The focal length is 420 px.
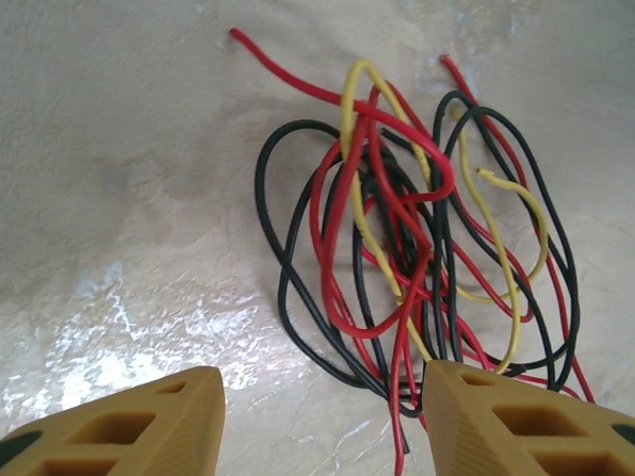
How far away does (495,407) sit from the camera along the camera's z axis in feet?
0.232

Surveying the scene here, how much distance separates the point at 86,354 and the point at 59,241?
0.037m

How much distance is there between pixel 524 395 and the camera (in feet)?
0.241

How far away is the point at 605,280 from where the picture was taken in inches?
11.46

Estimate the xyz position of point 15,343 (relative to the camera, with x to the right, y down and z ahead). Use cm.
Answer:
(-8.7, 3.1, 11.9)

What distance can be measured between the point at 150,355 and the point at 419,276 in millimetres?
102

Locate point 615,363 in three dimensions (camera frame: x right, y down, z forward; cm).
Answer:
(23.0, 9.7, 32.0)

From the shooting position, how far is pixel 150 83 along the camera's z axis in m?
0.125

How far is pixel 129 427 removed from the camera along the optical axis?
0.073m

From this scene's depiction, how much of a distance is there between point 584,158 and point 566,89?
1.84 inches

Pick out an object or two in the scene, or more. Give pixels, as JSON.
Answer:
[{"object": "cables", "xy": [407, 222]}]

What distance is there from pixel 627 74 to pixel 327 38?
0.225 meters

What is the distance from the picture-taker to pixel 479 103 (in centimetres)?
19.9

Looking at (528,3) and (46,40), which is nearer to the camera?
(46,40)

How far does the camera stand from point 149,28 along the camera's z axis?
0.402 feet

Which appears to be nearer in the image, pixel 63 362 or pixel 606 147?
pixel 63 362

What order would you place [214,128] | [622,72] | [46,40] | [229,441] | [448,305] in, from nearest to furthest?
[46,40]
[214,128]
[229,441]
[448,305]
[622,72]

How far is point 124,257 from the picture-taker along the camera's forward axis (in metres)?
0.130
